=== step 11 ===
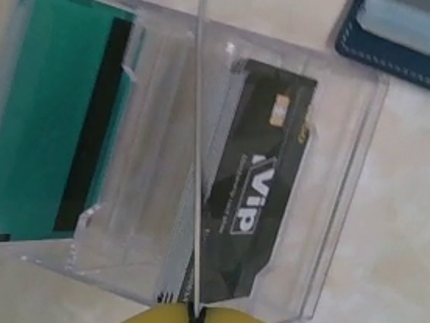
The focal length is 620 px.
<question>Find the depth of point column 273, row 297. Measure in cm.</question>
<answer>25.9</answer>
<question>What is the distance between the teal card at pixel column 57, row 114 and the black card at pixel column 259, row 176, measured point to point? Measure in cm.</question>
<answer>7.6</answer>
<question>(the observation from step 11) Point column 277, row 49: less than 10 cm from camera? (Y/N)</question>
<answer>N.</answer>
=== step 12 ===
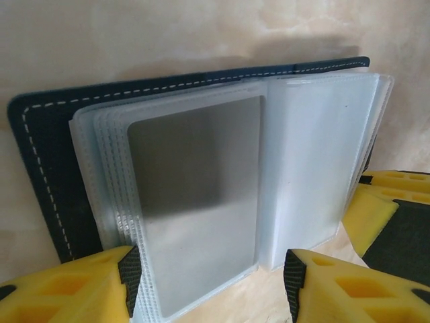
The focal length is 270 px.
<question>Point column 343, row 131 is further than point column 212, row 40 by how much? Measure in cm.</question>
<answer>2.9</answer>
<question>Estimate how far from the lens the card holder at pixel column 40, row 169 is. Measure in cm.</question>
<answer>7.3</answer>
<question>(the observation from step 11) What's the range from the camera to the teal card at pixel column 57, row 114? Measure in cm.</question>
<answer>21.8</answer>
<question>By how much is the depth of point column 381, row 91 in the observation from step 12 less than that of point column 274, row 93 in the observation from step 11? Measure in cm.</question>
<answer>9.3</answer>
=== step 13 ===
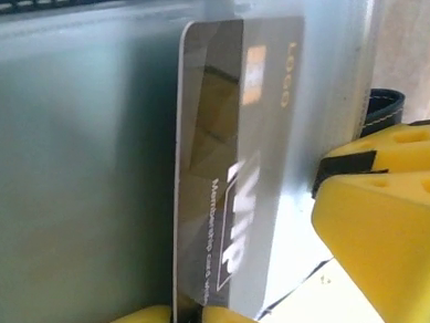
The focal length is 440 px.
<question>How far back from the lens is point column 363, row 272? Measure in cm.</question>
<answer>10.5</answer>
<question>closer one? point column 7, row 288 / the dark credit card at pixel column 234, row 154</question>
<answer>point column 7, row 288</answer>
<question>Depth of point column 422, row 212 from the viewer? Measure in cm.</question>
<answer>9.2</answer>
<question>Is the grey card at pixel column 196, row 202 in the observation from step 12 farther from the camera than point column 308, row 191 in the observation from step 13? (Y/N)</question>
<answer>N.</answer>
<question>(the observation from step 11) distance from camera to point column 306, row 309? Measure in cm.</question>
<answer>25.6</answer>
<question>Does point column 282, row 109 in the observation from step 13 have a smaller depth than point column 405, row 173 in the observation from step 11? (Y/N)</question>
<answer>Y.</answer>
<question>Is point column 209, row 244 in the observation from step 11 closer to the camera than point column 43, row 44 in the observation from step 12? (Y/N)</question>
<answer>N.</answer>
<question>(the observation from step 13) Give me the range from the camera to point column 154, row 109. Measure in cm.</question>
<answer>7.8</answer>
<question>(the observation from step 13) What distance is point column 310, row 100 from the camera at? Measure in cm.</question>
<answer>11.4</answer>
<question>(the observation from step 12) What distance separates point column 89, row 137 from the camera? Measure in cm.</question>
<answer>7.1</answer>
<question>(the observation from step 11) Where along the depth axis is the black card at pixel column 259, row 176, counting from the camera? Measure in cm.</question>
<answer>22.4</answer>
